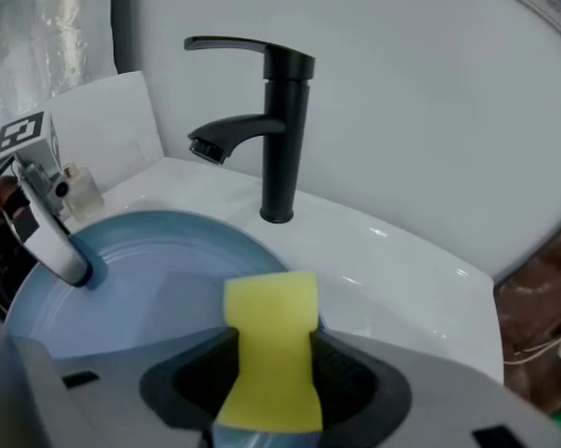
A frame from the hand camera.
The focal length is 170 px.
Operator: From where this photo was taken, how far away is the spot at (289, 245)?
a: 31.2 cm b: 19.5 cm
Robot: b
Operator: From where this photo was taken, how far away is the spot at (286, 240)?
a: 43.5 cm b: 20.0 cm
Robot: b
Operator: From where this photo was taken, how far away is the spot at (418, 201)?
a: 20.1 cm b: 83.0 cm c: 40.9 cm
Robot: a
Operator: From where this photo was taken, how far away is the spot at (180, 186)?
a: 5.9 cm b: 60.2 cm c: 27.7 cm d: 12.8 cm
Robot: c
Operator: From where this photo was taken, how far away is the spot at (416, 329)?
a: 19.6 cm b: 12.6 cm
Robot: b
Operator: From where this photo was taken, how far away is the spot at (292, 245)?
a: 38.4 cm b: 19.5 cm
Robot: b
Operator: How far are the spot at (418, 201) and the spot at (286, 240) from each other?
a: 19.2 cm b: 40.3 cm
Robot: a
